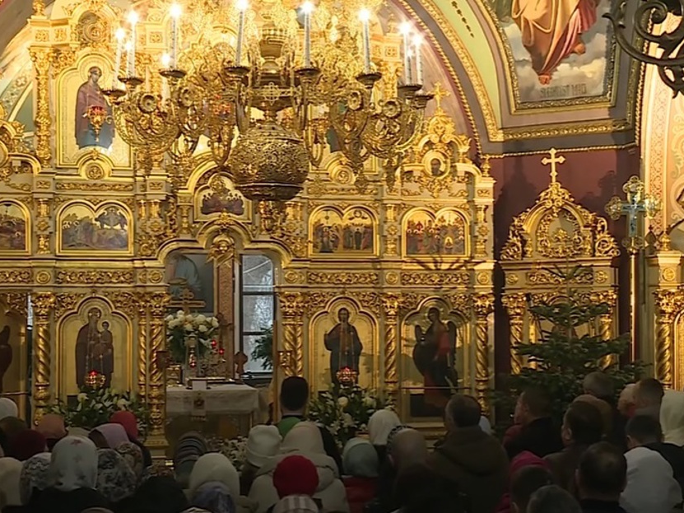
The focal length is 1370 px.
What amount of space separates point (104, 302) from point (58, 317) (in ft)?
1.72

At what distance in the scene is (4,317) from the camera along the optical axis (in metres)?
15.2

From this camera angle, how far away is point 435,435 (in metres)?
16.1

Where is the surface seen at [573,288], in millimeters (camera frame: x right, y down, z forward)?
(2632, 366, 15515)

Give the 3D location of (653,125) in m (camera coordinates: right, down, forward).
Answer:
(3.43, -1.44, 14.97)

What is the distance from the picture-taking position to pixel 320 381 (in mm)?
15800

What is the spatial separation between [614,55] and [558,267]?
8.08 feet

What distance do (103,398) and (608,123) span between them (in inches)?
253

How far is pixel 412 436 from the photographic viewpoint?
687 centimetres

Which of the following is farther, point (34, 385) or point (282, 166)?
point (34, 385)

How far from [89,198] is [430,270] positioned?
3978 mm

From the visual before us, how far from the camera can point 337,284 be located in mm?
15854

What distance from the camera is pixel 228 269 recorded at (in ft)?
63.5

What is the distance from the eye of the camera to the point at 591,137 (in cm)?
1570

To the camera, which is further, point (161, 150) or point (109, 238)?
point (109, 238)

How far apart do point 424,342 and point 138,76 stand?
21.5 feet

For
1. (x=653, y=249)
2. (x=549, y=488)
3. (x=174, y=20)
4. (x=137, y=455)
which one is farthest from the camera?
(x=653, y=249)

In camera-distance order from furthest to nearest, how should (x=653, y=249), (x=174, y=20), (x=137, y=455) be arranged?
(x=653, y=249) → (x=174, y=20) → (x=137, y=455)

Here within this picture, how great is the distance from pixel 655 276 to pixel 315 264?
384 centimetres

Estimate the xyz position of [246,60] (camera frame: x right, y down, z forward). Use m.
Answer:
(-0.69, -1.43, 10.03)

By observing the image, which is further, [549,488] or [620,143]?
[620,143]

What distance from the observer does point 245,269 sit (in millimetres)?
20491

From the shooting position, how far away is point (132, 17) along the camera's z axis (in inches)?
435
